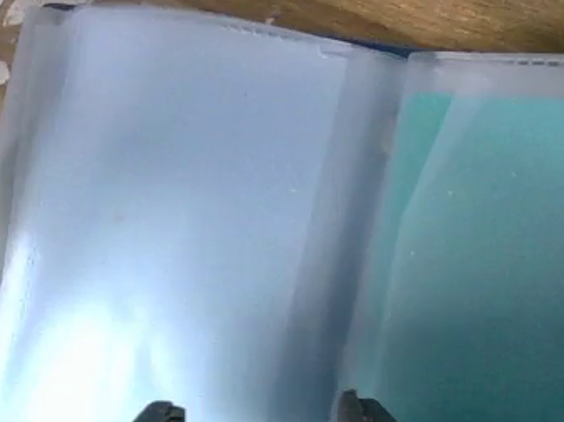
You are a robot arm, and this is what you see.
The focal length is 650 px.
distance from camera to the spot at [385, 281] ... 10.2 cm.
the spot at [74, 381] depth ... 11.9 cm.
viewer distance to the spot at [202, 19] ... 11.4 cm.
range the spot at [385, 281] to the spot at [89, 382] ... 5.8 cm.
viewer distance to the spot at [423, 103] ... 9.9 cm.
